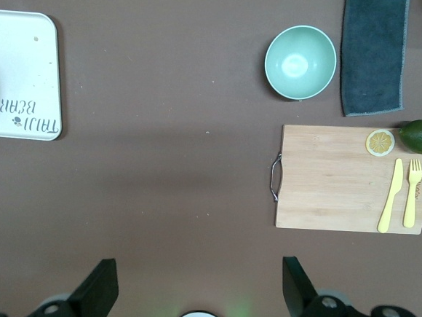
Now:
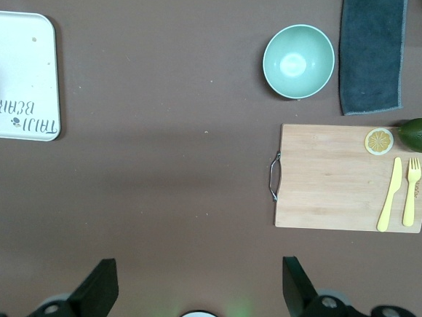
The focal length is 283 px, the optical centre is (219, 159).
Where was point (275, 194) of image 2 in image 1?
[276, 195]
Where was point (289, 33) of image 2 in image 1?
[291, 34]
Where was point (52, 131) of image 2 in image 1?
[53, 130]
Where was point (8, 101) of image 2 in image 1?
[9, 100]
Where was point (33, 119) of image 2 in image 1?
[34, 119]
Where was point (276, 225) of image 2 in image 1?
[277, 226]
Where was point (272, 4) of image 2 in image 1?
[274, 5]
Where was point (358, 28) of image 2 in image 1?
[360, 30]
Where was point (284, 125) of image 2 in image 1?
[286, 126]
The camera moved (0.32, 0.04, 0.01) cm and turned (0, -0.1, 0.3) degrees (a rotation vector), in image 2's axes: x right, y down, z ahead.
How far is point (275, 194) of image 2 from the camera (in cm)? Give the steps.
Same point in image 1: (276, 195)
Lens distortion: small
Without the rotation = (276, 195) rotated by (0, 0.1, -0.3) degrees = (277, 195)
Disparity in x = 277 − 275 = 2 px, too small to triangulate
Depth ≈ 64.0 cm
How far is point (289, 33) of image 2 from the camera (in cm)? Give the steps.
Same point in image 1: (291, 34)
Lens distortion: small
Without the rotation = (291, 34) rotated by (0, 0.1, -0.3) degrees = (291, 34)
Disparity in x = 291 − 289 = 2 px, too small to triangulate
Depth ≈ 53.8 cm
